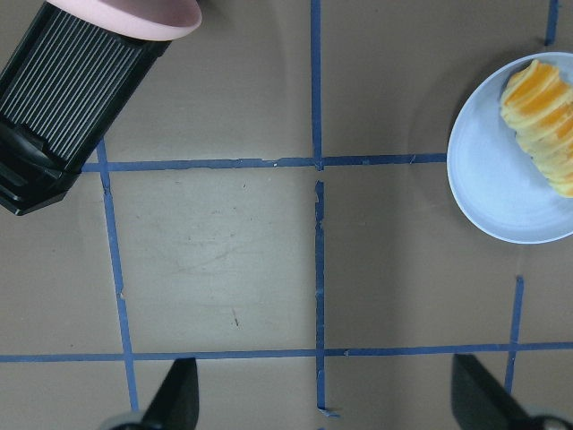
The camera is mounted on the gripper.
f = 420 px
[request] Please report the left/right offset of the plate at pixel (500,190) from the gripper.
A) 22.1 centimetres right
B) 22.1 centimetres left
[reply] A) 22.1 centimetres right
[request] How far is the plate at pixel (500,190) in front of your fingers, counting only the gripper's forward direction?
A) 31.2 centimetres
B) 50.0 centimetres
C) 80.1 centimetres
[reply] A) 31.2 centimetres
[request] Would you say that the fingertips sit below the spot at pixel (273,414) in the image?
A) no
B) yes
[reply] A) no
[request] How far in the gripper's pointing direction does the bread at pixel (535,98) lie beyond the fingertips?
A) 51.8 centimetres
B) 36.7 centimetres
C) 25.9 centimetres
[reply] C) 25.9 centimetres
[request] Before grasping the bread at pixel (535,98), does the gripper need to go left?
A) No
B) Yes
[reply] A) No
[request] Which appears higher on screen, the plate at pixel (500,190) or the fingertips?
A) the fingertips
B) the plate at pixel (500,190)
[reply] B) the plate at pixel (500,190)
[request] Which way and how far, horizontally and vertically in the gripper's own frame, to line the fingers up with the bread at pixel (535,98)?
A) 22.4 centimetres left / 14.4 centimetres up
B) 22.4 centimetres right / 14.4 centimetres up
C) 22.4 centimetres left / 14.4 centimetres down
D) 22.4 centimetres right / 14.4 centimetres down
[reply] B) 22.4 centimetres right / 14.4 centimetres up
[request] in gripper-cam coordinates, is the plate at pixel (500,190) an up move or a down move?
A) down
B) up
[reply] B) up
